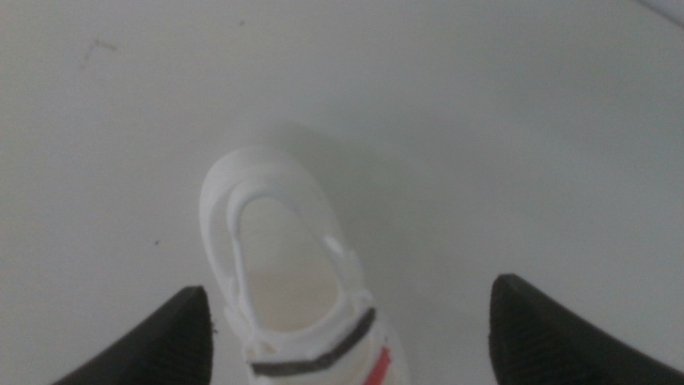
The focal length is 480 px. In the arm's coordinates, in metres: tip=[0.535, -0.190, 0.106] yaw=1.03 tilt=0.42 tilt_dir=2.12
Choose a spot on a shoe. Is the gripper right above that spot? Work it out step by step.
Shoe: pixel (289, 279)
Spot straight below the gripper: (318, 265)
Error right in the image ≈ -0.012 m
Error up in the image ≈ -0.006 m
Image right, in the arm's axes = (cos(yaw), sin(yaw)) = (cos(1.03), sin(1.03)) = (0.515, 0.857)
Image up, in the arm's axes = (-sin(yaw), cos(yaw)) = (-0.857, 0.515)
Move = error right * image right + error up * image up = -0.012 * (0.515, 0.857) + (-0.006) * (-0.857, 0.515) = (-0.001, -0.013) m
Target = tip + move = (0.535, -0.190) + (-0.001, -0.013) = (0.534, -0.203) m
Distance to move = sqrt((-0.001)^2 + (-0.013)^2) = 0.013 m
Lined up (within 0.02 m)? 0.013 < 0.02, so yes
